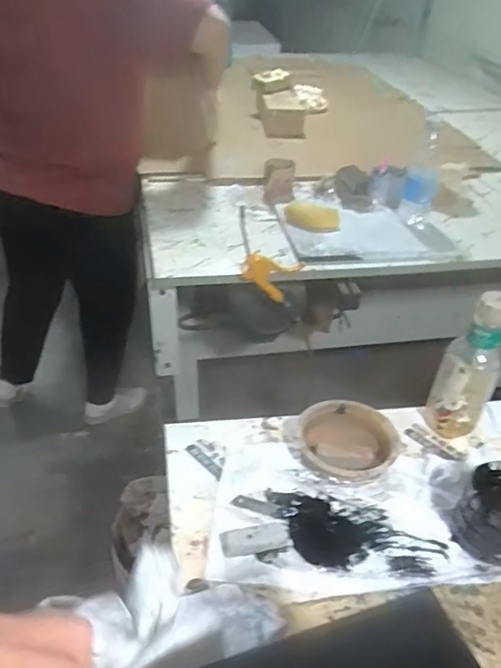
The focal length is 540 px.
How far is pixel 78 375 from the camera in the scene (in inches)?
86.10

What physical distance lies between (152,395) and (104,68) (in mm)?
1118

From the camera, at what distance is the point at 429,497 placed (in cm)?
65.2

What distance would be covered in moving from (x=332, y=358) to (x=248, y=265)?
144.3cm

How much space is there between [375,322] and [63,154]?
997 mm

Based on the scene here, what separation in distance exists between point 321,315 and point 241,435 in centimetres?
85.1

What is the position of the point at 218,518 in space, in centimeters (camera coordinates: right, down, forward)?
(-3.8, 21.5, 60.9)

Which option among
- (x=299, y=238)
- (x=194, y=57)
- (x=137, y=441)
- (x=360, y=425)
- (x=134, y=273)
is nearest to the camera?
(x=360, y=425)

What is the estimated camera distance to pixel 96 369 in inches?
82.79

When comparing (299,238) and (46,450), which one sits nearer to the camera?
(299,238)

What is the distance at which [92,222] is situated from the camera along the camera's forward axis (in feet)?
5.026

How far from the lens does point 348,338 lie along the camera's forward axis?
1.739 metres

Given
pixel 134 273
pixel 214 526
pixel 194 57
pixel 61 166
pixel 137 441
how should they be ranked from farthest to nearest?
1. pixel 137 441
2. pixel 134 273
3. pixel 61 166
4. pixel 194 57
5. pixel 214 526

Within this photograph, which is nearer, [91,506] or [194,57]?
[194,57]

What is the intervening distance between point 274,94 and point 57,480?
4.894 feet

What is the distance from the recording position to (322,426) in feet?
2.401

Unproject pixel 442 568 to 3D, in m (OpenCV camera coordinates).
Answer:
(0.211, 0.258, 0.571)

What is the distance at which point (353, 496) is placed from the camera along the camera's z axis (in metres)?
0.645

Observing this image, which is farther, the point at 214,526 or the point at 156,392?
the point at 156,392

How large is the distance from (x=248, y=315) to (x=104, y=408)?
1010mm

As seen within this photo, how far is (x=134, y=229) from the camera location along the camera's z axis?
1.557 metres

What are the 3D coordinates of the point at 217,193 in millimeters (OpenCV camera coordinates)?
(-81, -336, 1362)

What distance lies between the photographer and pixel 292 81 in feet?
6.376
